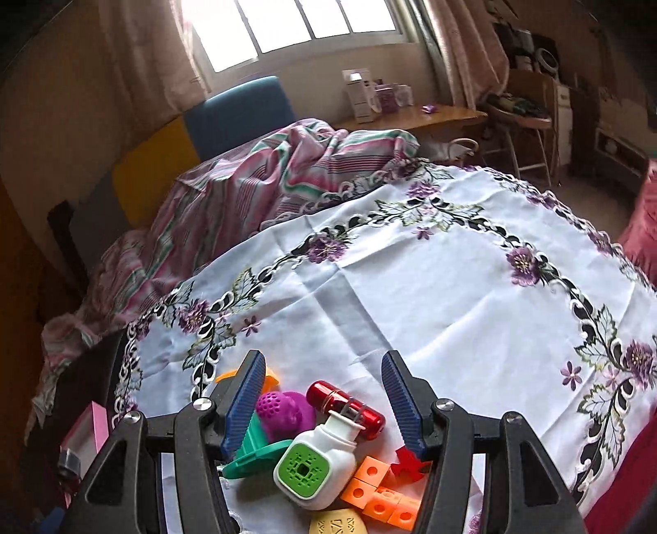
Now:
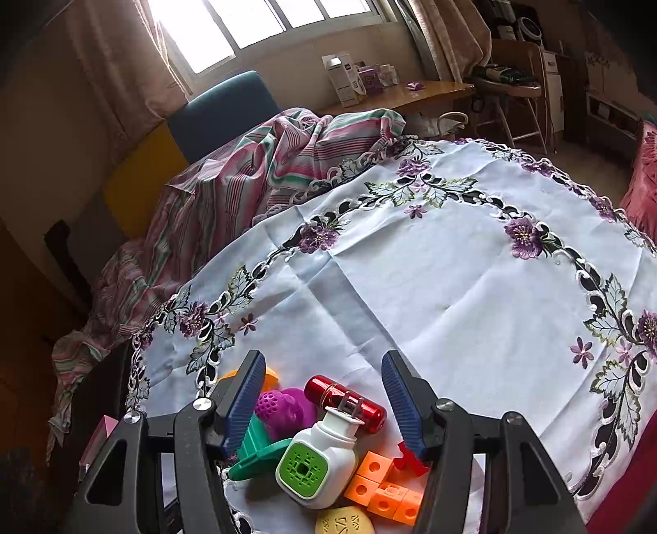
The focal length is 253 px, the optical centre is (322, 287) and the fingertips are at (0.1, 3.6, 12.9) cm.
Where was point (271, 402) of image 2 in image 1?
[274, 403]
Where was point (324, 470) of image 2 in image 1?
[325, 471]
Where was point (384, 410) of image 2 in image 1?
[384, 418]
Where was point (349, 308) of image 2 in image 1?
[354, 319]
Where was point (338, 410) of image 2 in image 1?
[341, 414]
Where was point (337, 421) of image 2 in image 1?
[340, 424]
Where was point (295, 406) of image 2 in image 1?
[295, 409]
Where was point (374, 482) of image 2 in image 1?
[371, 486]
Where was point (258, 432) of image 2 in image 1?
[258, 432]
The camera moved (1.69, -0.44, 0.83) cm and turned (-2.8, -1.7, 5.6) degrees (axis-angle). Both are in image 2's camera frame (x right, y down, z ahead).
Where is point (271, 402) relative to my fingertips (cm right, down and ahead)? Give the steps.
Match in image 1: (274, 403)
Lens distortion: too large to triangulate
Estimated depth: about 18.9 cm
Right of the camera: about -4.2 cm
Down from the camera: about 9.5 cm
From the fingertips = (right, down, depth) - fingertips = (-4.2, 9.5, 18.9) - (0.1, 3.6, 12.9) = (-4.3, 5.9, 6.0) cm
Between the fingers? no
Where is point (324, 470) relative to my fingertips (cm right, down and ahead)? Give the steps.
Match in image 1: (325, 471)
Lens distortion: too large to triangulate
Estimated depth: about 13.5 cm
Right of the camera: about 0.1 cm
Down from the camera: about 12.1 cm
From the fingertips = (right, down, depth) - fingertips = (0.1, 12.1, 13.5) - (0.1, 3.6, 12.9) = (0.0, 8.5, 0.6) cm
Between the fingers? no
